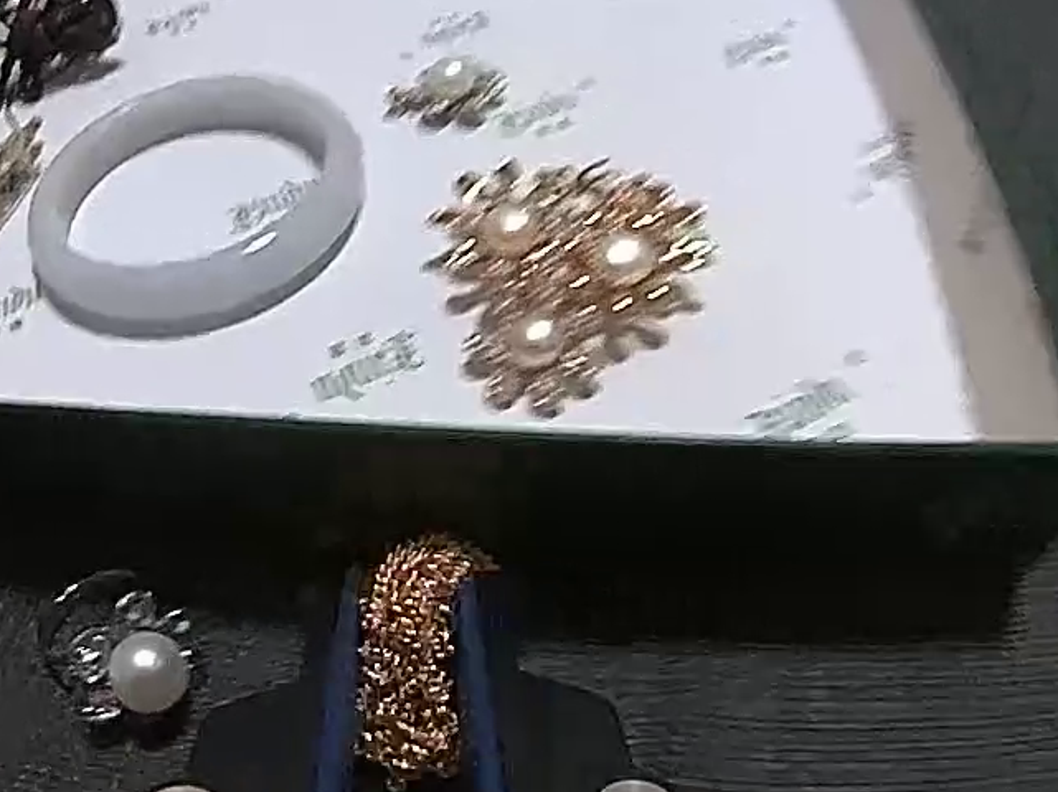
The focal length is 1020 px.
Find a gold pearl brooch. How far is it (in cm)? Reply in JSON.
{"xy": [573, 266], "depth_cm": 16.5}
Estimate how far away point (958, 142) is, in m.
0.162
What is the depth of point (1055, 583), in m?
0.128
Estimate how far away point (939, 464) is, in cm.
10.8
